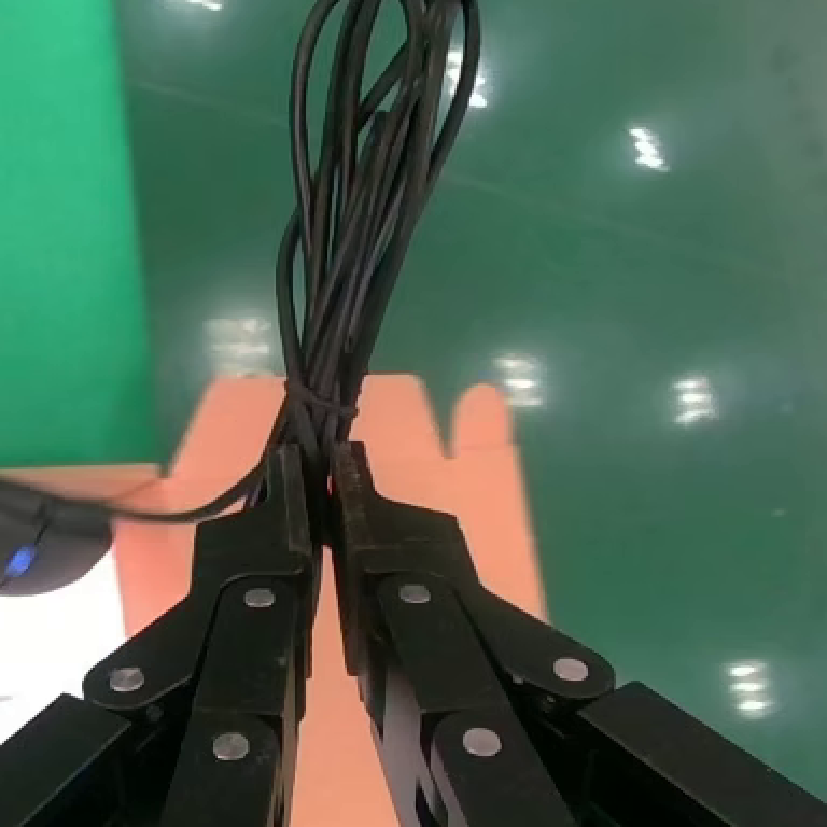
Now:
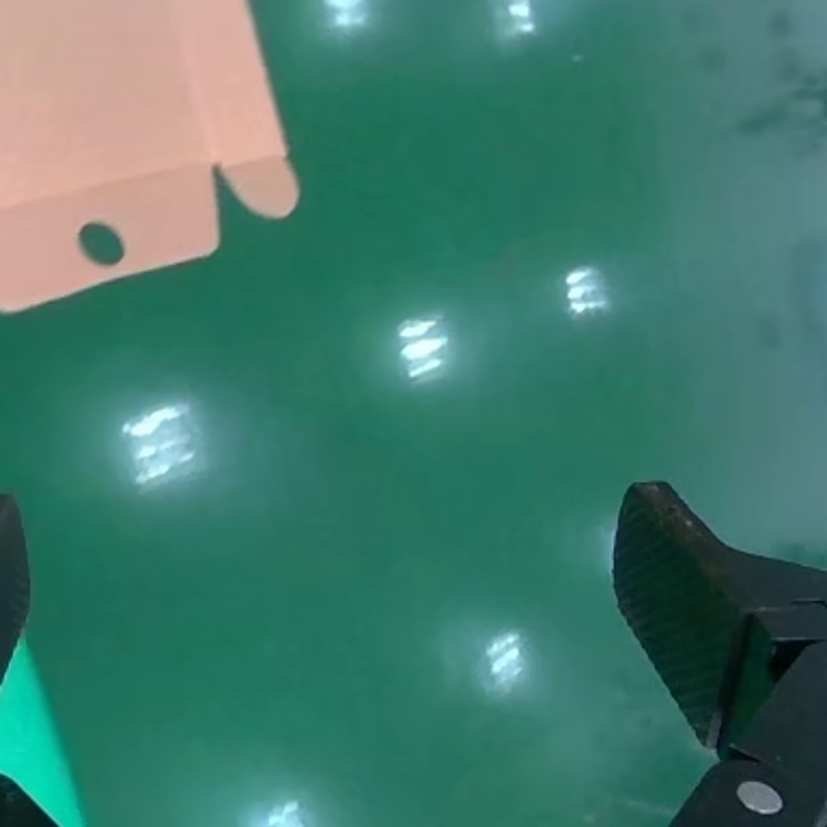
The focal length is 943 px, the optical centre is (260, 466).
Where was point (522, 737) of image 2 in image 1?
out of view
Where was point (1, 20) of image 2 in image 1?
[350, 759]
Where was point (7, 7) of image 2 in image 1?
[357, 745]
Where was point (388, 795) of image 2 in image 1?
out of view
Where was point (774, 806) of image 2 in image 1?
on the gripper
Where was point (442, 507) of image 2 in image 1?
out of view
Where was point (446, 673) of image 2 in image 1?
out of view
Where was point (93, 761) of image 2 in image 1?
out of view
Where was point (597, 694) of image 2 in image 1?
out of view
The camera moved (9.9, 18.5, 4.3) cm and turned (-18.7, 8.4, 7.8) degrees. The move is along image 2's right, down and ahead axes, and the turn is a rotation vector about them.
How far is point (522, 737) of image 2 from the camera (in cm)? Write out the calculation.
Same point in image 1: out of view, so can't triangulate
Estimated depth ≈ 78.0 cm
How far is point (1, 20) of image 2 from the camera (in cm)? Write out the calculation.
Same point in image 1: (350, 759)
Lens distortion: small
Without the rotation = (350, 759) rotated by (18.7, -8.4, -7.8) degrees = (226, 437)
Parallax in y = 437 - 20 = 417 px
Pixels from centre = 437 - 466 = -29 px
Depth = (focal length · move down - pixels from centre · move ahead) / parallax = (943 · 18.5 - (-29) · 4.3) / 417 = (17445.5 - (-124.7)) / 417 = 17570.2 / 417 = 42.1 cm
